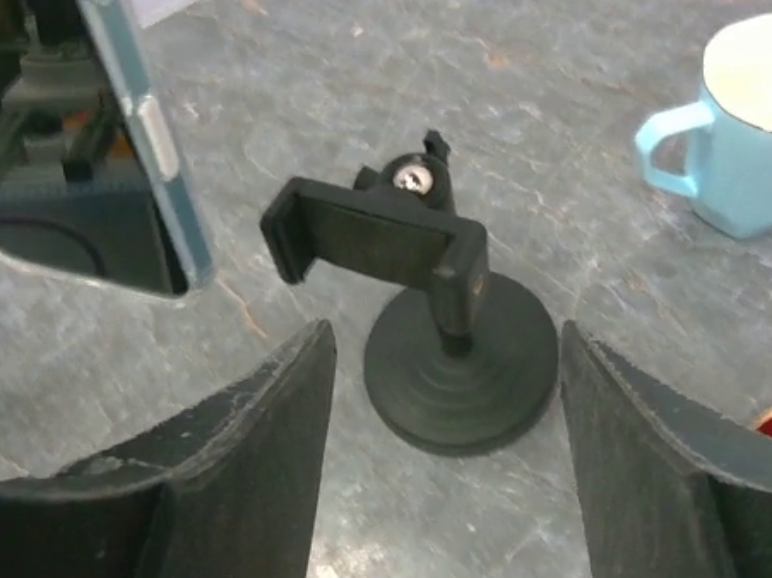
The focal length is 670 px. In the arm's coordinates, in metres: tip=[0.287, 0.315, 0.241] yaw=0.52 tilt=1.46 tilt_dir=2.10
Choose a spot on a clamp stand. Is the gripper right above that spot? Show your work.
Clamp stand: at (457, 356)
Where the gripper would land: (502, 538)
Error right in the image ≈ -0.020 m
Error up in the image ≈ 0.092 m
Image right, in the arm's axes = (cos(yaw), sin(yaw)) = (cos(0.52), sin(0.52)) = (0.868, 0.497)
Image up, in the arm's axes = (-sin(yaw), cos(yaw)) = (-0.497, 0.868)
Move = error right × image right + error up × image up = -0.020 × (0.868, 0.497) + 0.092 × (-0.497, 0.868) = (-0.063, 0.070) m
Target = tip + move = (0.287, 0.315) + (-0.063, 0.070) = (0.224, 0.385) m
Distance to move = √((-0.063)² + 0.070²) = 0.094 m
Lined up (within 0.02 m)? 0.094 ≥ 0.02, so no
